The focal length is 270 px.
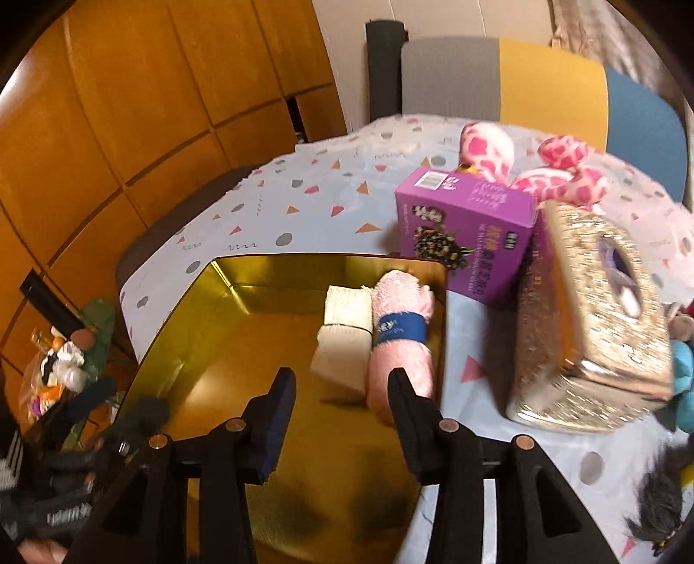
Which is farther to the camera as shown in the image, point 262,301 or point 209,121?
point 209,121

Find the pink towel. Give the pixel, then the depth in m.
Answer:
[401,343], 0.188 m

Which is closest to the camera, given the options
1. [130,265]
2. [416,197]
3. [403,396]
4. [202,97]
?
[403,396]

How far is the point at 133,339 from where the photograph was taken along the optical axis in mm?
340

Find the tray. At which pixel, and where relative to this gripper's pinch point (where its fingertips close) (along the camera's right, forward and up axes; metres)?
[226,347], offset (-0.129, 0.145, -0.013)

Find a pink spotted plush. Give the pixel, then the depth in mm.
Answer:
(490,148), 225 mm

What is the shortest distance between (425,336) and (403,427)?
118mm

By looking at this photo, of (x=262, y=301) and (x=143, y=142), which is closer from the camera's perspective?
(x=262, y=301)

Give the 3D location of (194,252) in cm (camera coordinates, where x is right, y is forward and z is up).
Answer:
(-27.9, 44.4, 9.6)

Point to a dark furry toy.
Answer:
(655,503)

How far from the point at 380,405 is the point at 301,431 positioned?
0.073 metres

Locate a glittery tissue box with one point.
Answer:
[594, 321]

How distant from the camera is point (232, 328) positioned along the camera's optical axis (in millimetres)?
291

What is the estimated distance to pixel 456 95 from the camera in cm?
62.6

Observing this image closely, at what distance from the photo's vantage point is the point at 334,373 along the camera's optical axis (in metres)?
0.194

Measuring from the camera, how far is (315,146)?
0.662 meters

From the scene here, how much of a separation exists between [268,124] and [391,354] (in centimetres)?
112.4

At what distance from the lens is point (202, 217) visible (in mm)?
553

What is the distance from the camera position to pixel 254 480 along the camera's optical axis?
61 millimetres

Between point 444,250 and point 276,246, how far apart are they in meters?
0.249

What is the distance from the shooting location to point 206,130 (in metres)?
0.721

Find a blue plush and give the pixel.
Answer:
(683, 373)

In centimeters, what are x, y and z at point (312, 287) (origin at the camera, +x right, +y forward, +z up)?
(-3.1, 29.1, 1.7)
